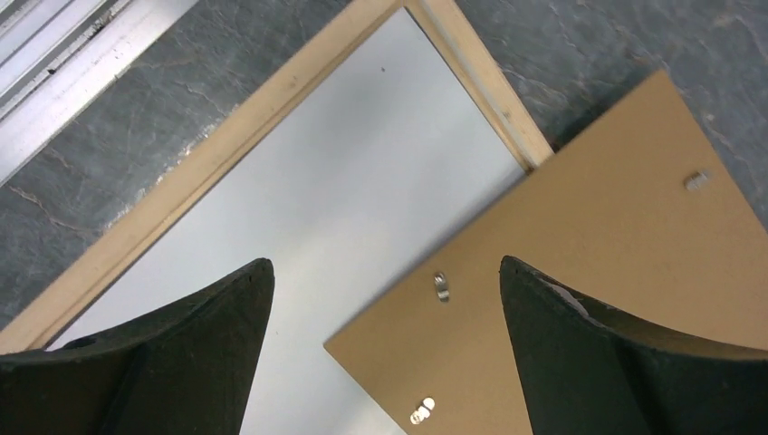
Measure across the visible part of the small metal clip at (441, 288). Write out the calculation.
Real size ≈ 2.3 cm
Endpoints: (438, 272), (444, 302)
Size in the image = √((444 - 438)² + (302 - 272)²) = 31 px
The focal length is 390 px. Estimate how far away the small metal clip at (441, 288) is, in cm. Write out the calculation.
Depth = focal length × real size / size in the image = 390 × 2.3 / 31 = 28.9 cm
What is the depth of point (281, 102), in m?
0.214
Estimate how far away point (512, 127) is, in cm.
26.1
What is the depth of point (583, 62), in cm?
28.0
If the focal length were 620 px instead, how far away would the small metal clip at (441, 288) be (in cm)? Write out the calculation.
Depth = focal length × real size / size in the image = 620 × 2.3 / 31 = 46.0 cm
